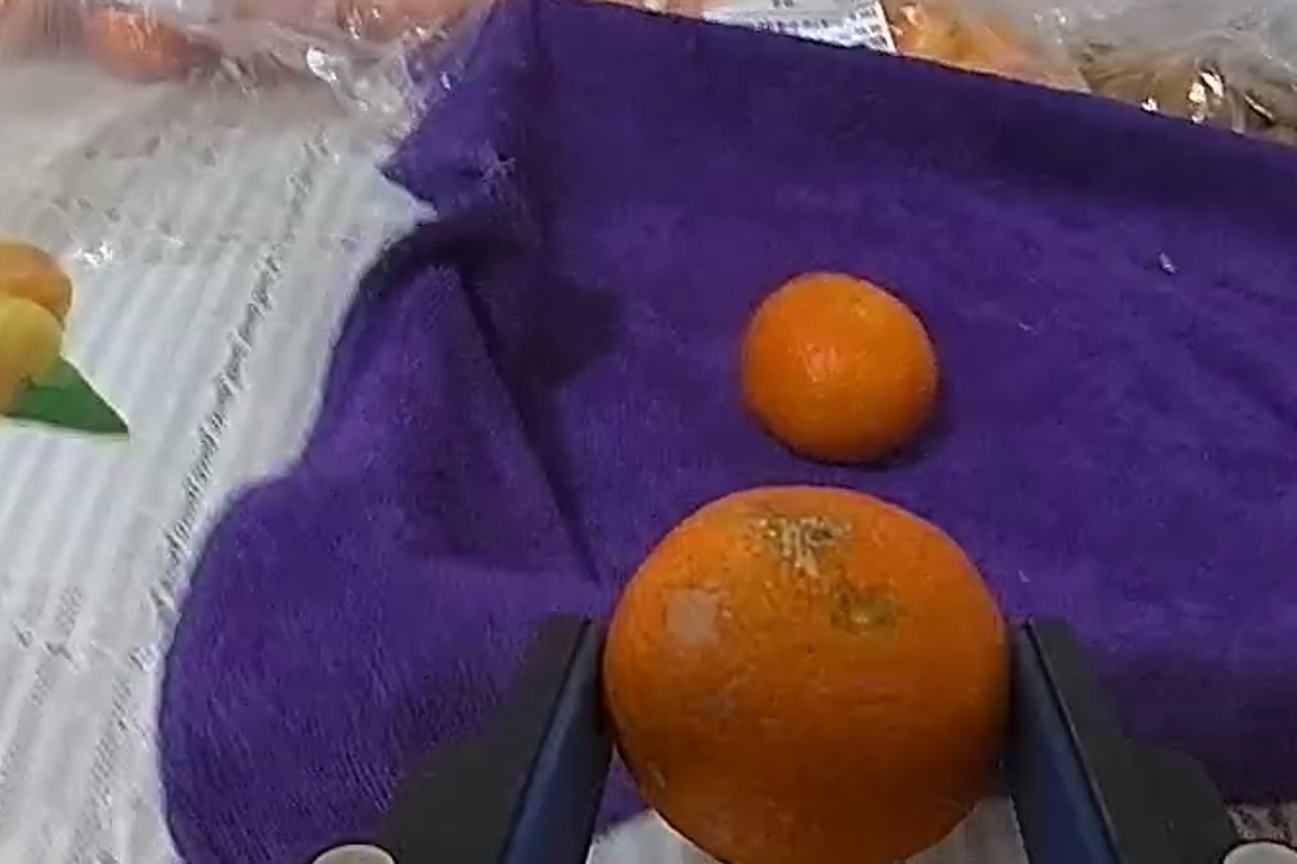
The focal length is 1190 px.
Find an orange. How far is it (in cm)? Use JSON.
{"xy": [807, 648], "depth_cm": 9.8}
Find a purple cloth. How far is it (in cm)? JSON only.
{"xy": [1205, 352], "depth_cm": 31.0}
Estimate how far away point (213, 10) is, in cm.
28.5
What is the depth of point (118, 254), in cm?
23.9
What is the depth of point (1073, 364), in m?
0.292
